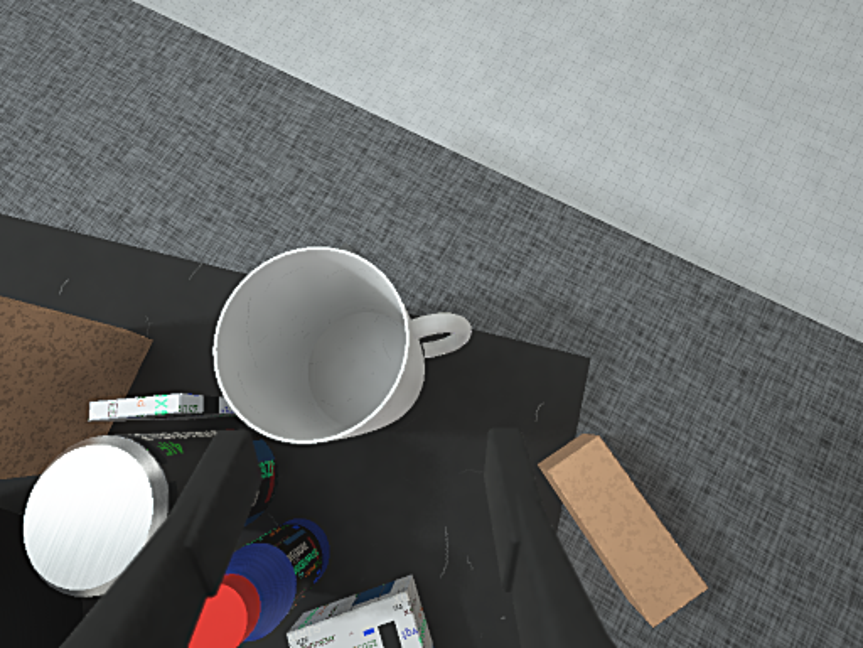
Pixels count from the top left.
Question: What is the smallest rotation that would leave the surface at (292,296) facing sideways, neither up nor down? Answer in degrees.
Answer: 1 deg

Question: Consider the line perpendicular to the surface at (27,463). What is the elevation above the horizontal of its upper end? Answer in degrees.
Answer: 0 deg

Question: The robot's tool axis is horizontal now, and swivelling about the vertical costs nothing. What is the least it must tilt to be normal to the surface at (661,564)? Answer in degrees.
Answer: 90 deg

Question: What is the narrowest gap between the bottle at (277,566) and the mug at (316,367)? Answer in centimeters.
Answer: 6.4 centimetres

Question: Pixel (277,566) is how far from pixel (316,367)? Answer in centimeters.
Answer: 12.8 centimetres

